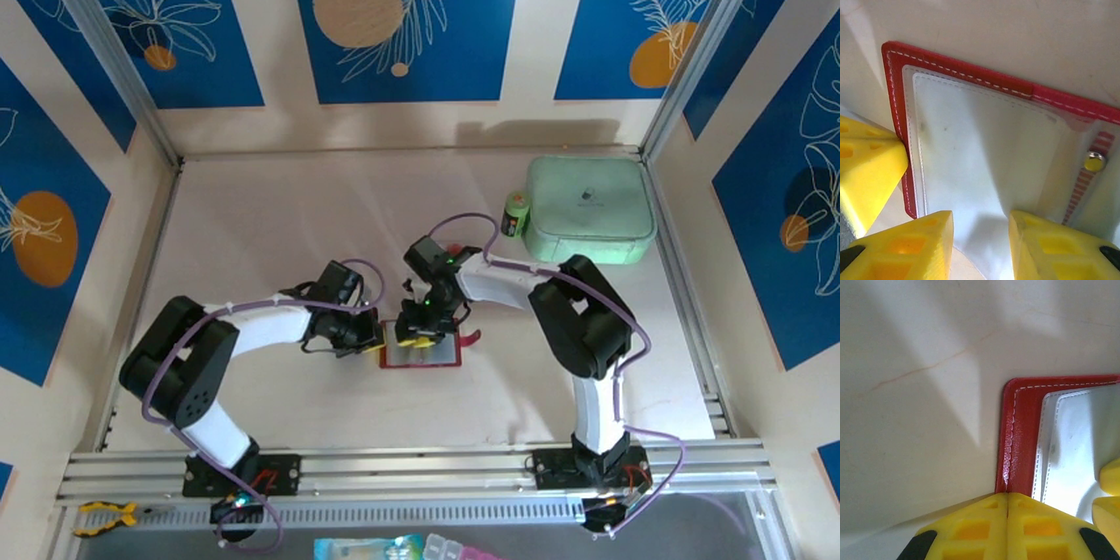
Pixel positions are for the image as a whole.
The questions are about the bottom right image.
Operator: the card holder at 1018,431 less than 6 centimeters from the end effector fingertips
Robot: Yes
